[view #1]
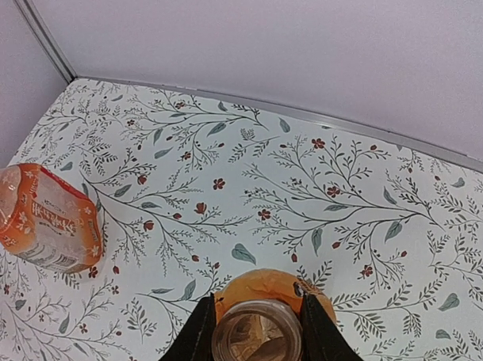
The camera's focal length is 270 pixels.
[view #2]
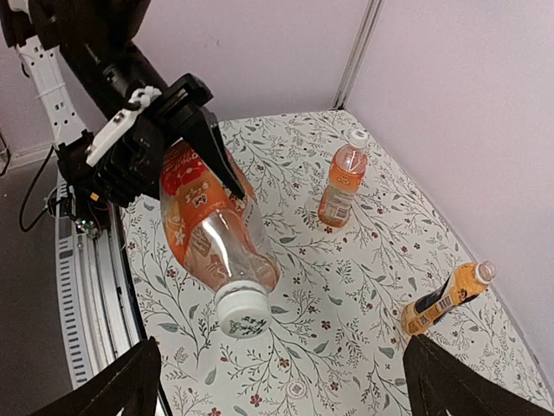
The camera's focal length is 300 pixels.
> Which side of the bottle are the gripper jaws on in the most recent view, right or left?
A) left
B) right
A) left
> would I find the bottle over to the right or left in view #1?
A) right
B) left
B) left
